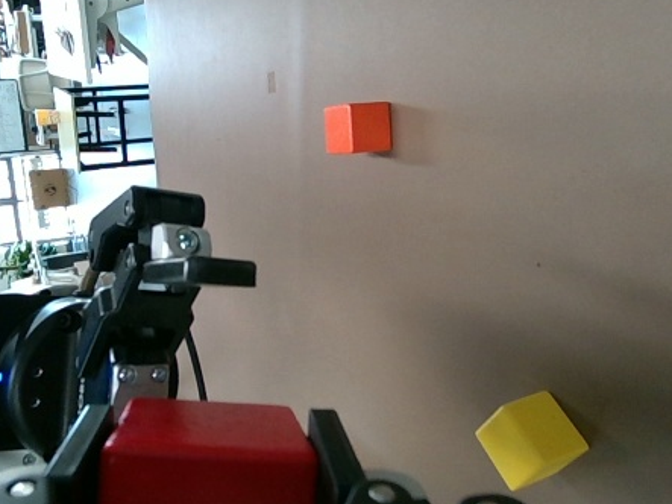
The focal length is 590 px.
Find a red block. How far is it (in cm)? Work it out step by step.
Position in the image: (207, 481)
Opposite edges: (100, 491), (313, 503)
Size in pixels = √((313 - 100)² + (503 - 491)²) = 213 px
Real size ≈ 4.7 cm
Depth = focal length · real size / size in pixels = 590 · 4.7 / 213 = 13.0 cm
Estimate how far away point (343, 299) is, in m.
0.719
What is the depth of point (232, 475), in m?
0.130
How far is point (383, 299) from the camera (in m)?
0.640
